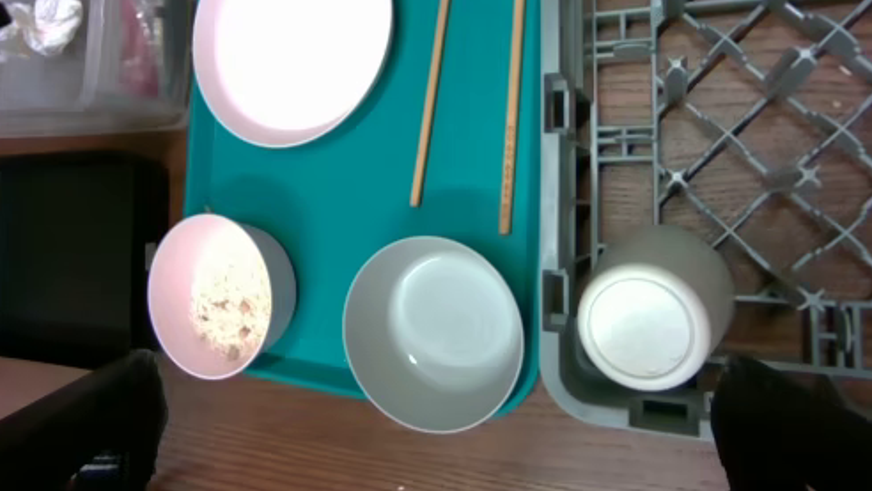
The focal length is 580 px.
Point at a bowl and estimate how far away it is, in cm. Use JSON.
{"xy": [431, 316], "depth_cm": 39.5}
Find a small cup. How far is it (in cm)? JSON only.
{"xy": [656, 305], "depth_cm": 24.0}
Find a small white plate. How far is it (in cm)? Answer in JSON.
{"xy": [293, 22], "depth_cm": 45.6}
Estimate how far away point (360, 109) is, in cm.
43.2
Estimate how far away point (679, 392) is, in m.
0.276
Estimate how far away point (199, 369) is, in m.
0.432
